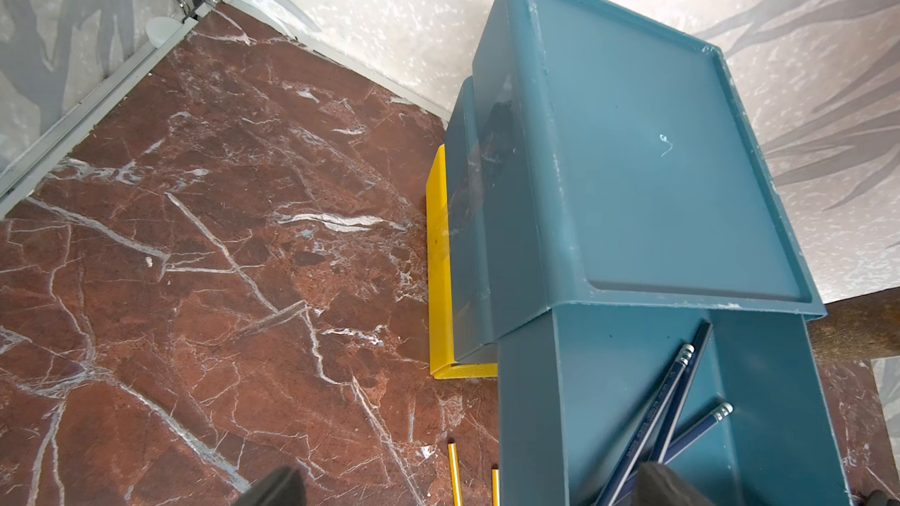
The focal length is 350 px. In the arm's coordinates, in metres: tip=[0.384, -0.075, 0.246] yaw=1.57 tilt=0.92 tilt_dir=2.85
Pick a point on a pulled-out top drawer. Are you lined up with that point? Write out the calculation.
Pulled-out top drawer: at (751, 462)
Going straight down, the gripper lands at: (371, 456)
Error right in the picture ≈ 0.233 m
Error up in the picture ≈ -0.002 m
Picture right, in the arm's axes = (cos(yaw), sin(yaw)) = (cos(1.57), sin(1.57)) = (0.001, 1.000)
Picture up, in the arm's axes = (-sin(yaw), cos(yaw)) = (-1.000, 0.001)
Move = error right × picture right + error up × picture up = 0.233 × (0.001, 1.000) + (-0.002) × (-1.000, 0.001) = (0.002, 0.233) m
Target = tip + move = (0.384, -0.075) + (0.002, 0.233) = (0.386, 0.158) m
Distance to move = √(0.002² + 0.233²) = 0.233 m
Lined up (within 0.02 m)? 0.233 ≥ 0.02, so no
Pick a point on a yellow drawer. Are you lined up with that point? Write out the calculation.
Yellow drawer: at (437, 274)
Going straight down, the gripper lands at: (371, 456)
Error right in the picture ≈ 0.042 m
Error up in the picture ≈ 0.149 m
Picture right, in the arm's axes = (cos(yaw), sin(yaw)) = (cos(1.57), sin(1.57)) = (0.001, 1.000)
Picture up, in the arm's axes = (-sin(yaw), cos(yaw)) = (-1.000, 0.001)
Move = error right × picture right + error up × picture up = 0.042 × (0.001, 1.000) + 0.149 × (-1.000, 0.001) = (-0.149, 0.042) m
Target = tip + move = (0.384, -0.075) + (-0.149, 0.042) = (0.235, -0.033) m
Distance to move = √((-0.149)² + 0.042²) = 0.155 m
Lined up (within 0.02 m)? 0.155 ≥ 0.02, so no
